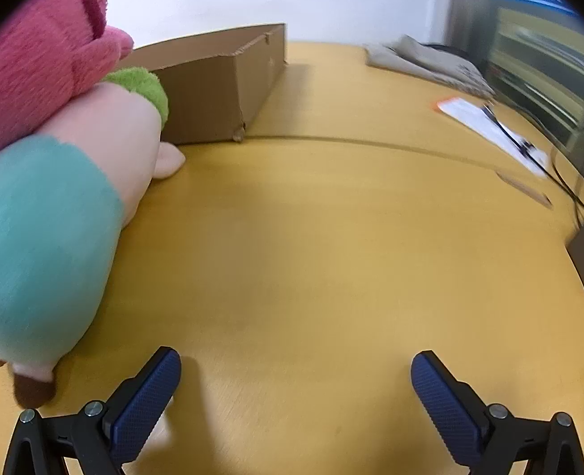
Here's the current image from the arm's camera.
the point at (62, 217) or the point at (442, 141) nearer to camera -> point at (62, 217)
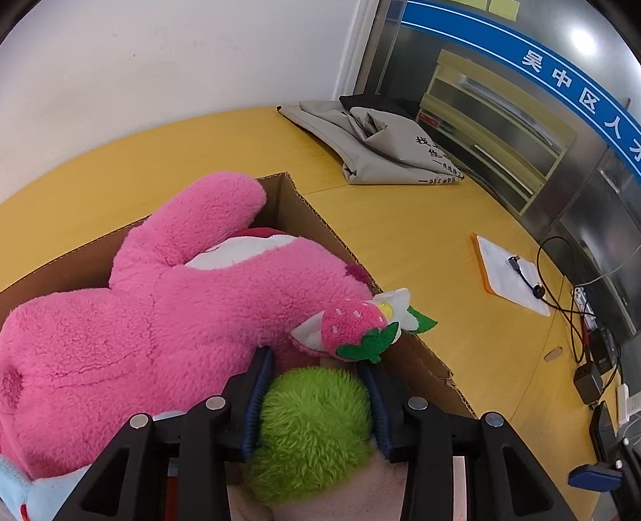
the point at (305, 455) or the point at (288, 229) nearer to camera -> point at (305, 455)
